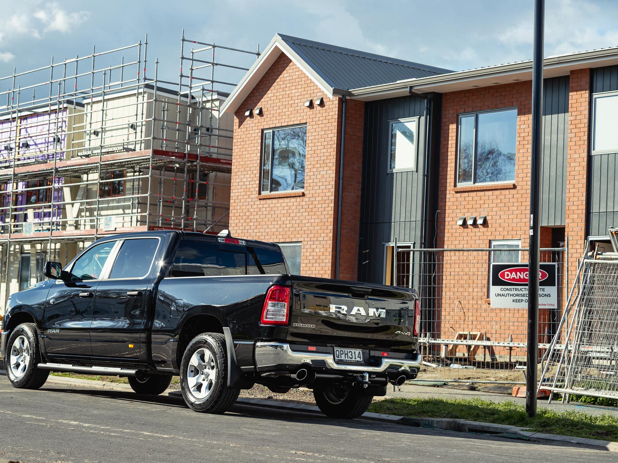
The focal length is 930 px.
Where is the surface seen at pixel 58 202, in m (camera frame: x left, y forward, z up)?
(7.90, 29.15, 0.92)

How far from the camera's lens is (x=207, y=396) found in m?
9.79

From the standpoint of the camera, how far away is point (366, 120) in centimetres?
2225

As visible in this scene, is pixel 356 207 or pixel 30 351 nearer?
pixel 30 351

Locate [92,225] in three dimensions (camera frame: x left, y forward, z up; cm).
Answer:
(690, 2952, 20)

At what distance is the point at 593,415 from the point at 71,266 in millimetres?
6788

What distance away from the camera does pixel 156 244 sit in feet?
36.2

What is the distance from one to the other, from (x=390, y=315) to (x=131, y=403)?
131 inches

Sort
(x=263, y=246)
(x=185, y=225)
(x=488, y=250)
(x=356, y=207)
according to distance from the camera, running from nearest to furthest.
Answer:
(x=263, y=246)
(x=488, y=250)
(x=356, y=207)
(x=185, y=225)

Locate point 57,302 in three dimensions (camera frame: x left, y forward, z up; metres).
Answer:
(3.22, 11.82, -0.91)

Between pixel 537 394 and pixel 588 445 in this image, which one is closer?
pixel 588 445

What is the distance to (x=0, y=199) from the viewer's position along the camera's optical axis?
34.3 meters

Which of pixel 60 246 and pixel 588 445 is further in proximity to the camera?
pixel 60 246

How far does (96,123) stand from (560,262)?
17.6 m

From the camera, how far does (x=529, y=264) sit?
10849 mm

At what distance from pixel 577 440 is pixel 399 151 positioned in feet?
41.3

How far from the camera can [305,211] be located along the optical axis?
73.3 feet

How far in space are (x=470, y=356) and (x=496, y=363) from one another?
76 cm

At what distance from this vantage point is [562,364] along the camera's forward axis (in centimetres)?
1287

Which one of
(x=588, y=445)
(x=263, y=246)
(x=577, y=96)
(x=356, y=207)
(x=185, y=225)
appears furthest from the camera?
(x=185, y=225)

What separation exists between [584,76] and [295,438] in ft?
40.7

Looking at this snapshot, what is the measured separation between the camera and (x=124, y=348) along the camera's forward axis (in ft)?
35.4

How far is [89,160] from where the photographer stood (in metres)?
27.8
